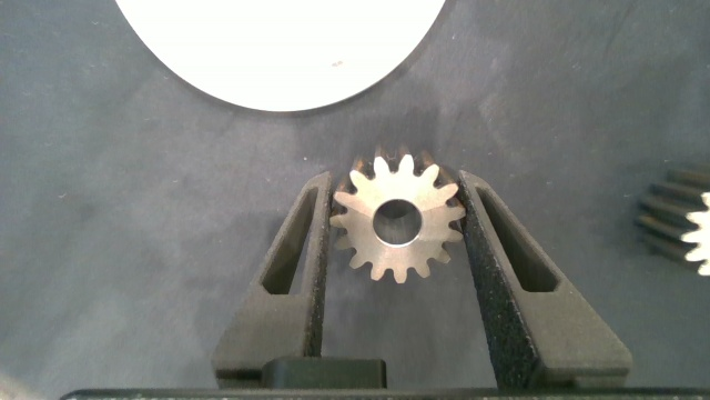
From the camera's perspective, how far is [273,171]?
0.158 m

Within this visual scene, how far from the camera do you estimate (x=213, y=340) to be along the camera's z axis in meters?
0.180

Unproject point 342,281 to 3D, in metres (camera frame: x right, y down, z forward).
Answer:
(-0.008, 0.038, 0.168)

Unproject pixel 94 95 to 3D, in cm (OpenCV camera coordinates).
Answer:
(-11.5, -4.6, 15.5)

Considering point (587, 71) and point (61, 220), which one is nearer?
point (587, 71)

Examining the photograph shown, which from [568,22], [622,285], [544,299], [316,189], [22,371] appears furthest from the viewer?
[22,371]

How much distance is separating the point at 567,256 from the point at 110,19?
219mm

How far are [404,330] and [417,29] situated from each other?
13.2cm

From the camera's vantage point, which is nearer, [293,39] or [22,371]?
[293,39]

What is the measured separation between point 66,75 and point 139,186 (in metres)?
0.055

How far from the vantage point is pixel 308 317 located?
71 mm

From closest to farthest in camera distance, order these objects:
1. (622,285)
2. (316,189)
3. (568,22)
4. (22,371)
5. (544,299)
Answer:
(544,299) → (316,189) → (568,22) → (622,285) → (22,371)

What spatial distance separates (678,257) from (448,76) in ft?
0.378

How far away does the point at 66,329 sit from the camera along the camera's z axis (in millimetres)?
184

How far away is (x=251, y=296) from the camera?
0.075 meters

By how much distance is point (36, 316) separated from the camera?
18.3 centimetres

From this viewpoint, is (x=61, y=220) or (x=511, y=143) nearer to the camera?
(x=511, y=143)

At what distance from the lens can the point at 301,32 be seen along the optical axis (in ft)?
0.461

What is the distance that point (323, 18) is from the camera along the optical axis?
0.455 feet

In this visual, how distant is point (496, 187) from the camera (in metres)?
0.154

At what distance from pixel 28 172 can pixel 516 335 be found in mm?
211

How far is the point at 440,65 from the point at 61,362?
9.44 inches

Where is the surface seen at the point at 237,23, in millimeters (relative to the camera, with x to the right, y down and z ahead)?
(-48, -70, 142)
